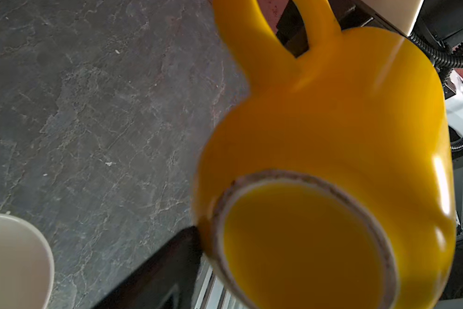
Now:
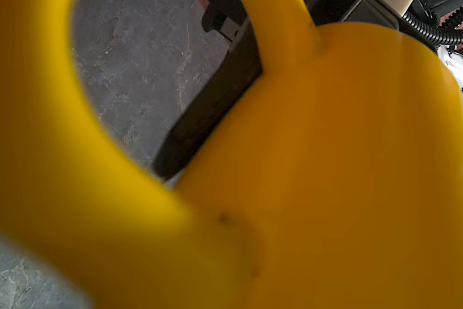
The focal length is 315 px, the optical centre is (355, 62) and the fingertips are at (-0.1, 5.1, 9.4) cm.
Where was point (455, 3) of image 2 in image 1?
out of view
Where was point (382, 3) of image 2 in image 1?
[389, 24]
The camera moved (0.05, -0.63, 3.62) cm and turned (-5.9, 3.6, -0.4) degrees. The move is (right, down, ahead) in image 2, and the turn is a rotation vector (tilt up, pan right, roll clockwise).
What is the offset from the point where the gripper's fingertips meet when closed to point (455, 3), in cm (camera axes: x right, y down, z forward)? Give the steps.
Match in image 1: out of view, so can't triangulate
Depth: about 22.1 cm
Right of the camera: about 7.0 cm
Down from the camera: about -3.9 cm
From the fingertips = (right, down, depth) - fingertips = (7.0, -3.9, 22.1) - (-0.1, 5.1, 9.4) = (7.1, -9.0, 12.7) cm
Would closing now pinch that exact spot? no
